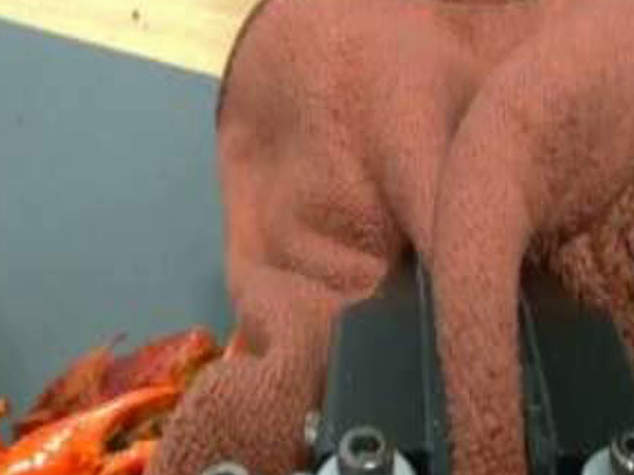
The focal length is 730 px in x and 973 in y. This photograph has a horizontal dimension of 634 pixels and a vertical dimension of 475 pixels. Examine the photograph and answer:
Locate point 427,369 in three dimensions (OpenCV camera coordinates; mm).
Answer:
(16, 14, 100)

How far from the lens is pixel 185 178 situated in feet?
1.01

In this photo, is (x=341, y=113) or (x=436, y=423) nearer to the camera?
(x=436, y=423)

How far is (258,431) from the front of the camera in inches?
4.63

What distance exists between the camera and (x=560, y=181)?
0.433ft

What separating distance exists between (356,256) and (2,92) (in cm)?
29.8

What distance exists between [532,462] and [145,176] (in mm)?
243

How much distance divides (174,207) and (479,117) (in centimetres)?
18.2

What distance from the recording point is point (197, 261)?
26.2 centimetres

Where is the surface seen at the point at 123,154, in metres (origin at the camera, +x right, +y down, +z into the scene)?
(-0.082, -0.027, 0.325)

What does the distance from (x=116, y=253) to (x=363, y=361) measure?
182 mm

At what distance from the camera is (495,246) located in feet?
0.37

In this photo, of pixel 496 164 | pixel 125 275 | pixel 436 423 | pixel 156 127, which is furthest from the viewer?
pixel 156 127

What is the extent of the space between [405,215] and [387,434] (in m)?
0.05

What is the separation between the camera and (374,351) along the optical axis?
10.5 centimetres

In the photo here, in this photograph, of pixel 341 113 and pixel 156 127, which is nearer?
pixel 341 113

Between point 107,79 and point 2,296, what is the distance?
15.5 cm

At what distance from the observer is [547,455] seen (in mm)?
87

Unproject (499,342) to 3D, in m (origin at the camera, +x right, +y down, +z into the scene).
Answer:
(0.027, 0.012, 0.103)

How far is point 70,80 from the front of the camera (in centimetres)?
38.8

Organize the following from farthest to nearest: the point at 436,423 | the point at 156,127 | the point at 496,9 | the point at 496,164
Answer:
the point at 156,127
the point at 496,9
the point at 496,164
the point at 436,423

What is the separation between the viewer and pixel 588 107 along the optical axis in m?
0.13

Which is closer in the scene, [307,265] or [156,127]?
[307,265]
